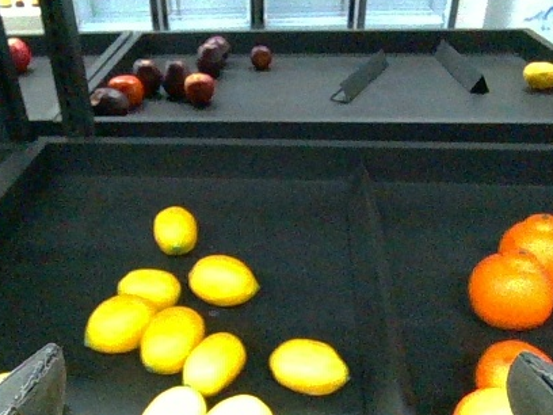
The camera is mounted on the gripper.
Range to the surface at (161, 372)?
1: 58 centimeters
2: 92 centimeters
1

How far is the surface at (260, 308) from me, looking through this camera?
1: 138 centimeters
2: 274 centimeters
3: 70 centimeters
3

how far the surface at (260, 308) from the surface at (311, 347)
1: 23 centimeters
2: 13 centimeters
2

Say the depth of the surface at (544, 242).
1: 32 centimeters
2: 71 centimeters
2

